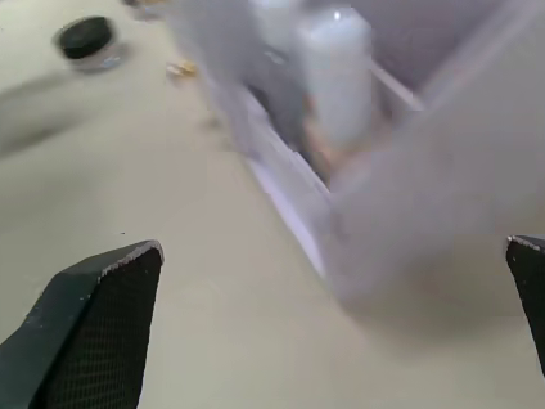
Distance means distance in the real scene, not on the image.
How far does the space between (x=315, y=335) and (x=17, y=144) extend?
0.984 ft

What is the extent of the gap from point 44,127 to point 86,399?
1.284 ft

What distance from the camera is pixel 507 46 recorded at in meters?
0.180

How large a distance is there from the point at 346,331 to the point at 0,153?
1.039ft

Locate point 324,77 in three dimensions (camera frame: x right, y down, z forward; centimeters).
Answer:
(1.9, -4.7, 18.7)

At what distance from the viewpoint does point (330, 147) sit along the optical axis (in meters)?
0.207

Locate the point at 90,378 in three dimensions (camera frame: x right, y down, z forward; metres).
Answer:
(-0.024, 0.023, 0.066)

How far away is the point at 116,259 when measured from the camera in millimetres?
84

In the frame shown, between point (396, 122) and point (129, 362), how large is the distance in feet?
0.462

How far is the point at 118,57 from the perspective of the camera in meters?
0.460

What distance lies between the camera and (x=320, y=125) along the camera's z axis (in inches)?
8.27

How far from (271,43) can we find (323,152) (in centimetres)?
5.7

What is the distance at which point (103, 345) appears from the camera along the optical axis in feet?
0.230

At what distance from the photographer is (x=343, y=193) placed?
0.193 metres

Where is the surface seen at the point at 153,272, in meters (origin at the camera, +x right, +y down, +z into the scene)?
(-0.022, 0.013, 0.096)

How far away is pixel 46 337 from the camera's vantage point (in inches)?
2.45

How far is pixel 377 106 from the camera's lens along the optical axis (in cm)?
19.8
